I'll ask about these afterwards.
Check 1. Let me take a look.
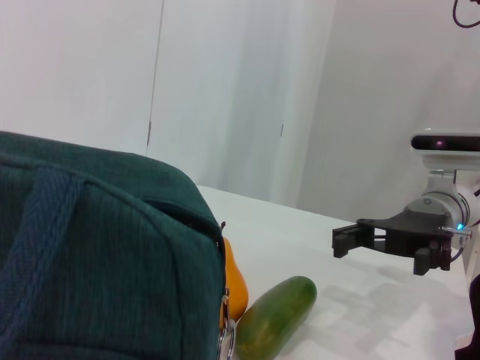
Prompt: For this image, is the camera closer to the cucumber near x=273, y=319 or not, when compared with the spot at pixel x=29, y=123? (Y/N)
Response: Y

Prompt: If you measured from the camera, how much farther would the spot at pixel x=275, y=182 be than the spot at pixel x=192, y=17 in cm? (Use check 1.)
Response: The spot at pixel x=275, y=182 sits deeper in the scene than the spot at pixel x=192, y=17, by 66.3 centimeters.

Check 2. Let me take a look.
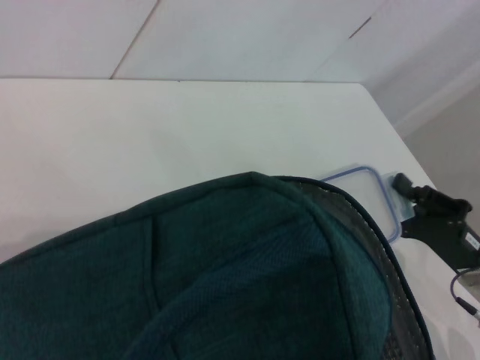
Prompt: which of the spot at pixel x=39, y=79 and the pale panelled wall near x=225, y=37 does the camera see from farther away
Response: Of the spot at pixel x=39, y=79 and the pale panelled wall near x=225, y=37, the camera is farther from the pale panelled wall near x=225, y=37.

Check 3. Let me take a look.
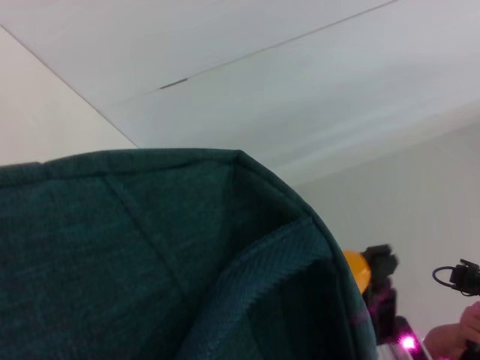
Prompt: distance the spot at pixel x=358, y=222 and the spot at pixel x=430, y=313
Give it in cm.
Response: The direct distance between the spot at pixel x=358, y=222 and the spot at pixel x=430, y=313 works out to 35.8 centimeters.

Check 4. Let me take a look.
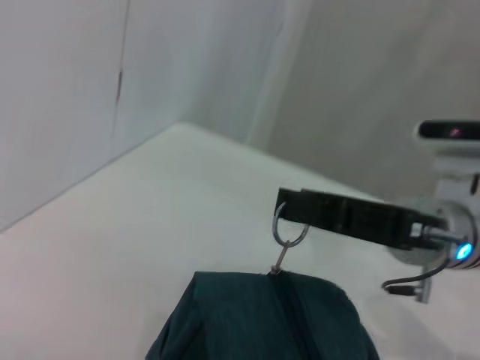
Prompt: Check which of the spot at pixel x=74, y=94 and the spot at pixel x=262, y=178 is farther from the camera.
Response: Comparing the spot at pixel x=74, y=94 with the spot at pixel x=262, y=178, the object at greater depth is the spot at pixel x=262, y=178.

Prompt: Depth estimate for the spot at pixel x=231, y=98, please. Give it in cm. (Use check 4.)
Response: The distance between the lens and the spot at pixel x=231, y=98 is 107.6 centimeters.

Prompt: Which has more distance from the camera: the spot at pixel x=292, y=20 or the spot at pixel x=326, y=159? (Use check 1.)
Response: Looking at the spot at pixel x=326, y=159 and the spot at pixel x=292, y=20, the one further back is the spot at pixel x=326, y=159.

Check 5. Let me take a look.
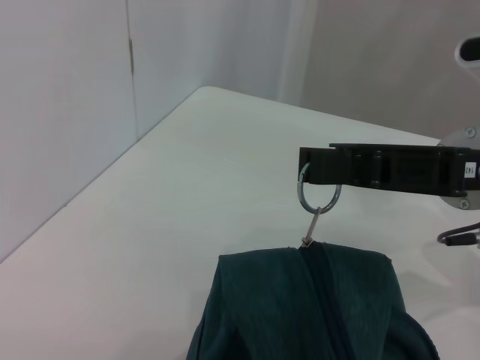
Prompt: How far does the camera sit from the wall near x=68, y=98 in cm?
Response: In camera coordinates, the wall near x=68, y=98 has a depth of 48.0 centimeters.

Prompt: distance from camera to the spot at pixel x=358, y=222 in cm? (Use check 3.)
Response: The spot at pixel x=358, y=222 lies at roughly 154.0 centimeters from the camera.

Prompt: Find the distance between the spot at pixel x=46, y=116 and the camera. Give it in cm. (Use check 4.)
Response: Measured from the camera, the spot at pixel x=46, y=116 is 49.0 centimeters away.

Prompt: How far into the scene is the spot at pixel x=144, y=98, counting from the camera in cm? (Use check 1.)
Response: From where the picture was taken, the spot at pixel x=144, y=98 is about 79.7 centimeters away.

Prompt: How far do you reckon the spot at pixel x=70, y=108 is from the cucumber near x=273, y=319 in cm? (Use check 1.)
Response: The actual distance between the spot at pixel x=70, y=108 and the cucumber near x=273, y=319 is close to 42.5 centimeters.

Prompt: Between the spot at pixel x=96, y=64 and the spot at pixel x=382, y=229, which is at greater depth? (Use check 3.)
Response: Comparing the spot at pixel x=96, y=64 with the spot at pixel x=382, y=229, the object at greater depth is the spot at pixel x=382, y=229.

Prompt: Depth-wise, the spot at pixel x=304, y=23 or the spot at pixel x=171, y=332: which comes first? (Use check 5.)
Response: Between the spot at pixel x=171, y=332 and the spot at pixel x=304, y=23, the nearer to the camera turns out to be the spot at pixel x=171, y=332.

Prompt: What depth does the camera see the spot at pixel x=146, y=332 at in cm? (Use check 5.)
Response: Measured from the camera, the spot at pixel x=146, y=332 is 42.0 centimeters away.

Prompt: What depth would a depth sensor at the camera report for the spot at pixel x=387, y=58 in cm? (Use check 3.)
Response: The camera depth at the spot at pixel x=387, y=58 is 78.6 centimeters.

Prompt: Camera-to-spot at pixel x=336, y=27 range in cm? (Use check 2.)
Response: The range from the camera to the spot at pixel x=336, y=27 is 65.5 centimeters.

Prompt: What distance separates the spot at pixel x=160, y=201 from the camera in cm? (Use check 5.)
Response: In camera coordinates, the spot at pixel x=160, y=201 has a depth of 56.6 centimeters.

